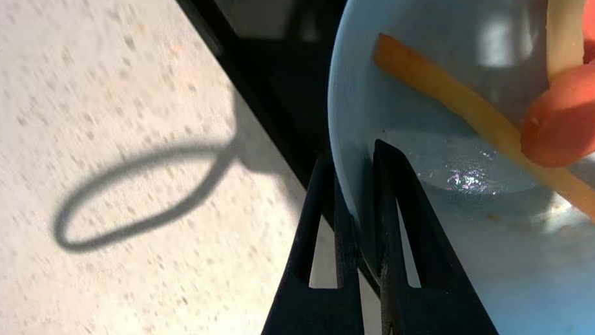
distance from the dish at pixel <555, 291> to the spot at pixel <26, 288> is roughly 25 cm
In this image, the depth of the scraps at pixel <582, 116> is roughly 11 cm.
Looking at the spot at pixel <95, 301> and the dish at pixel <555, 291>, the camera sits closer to the dish at pixel <555, 291>.
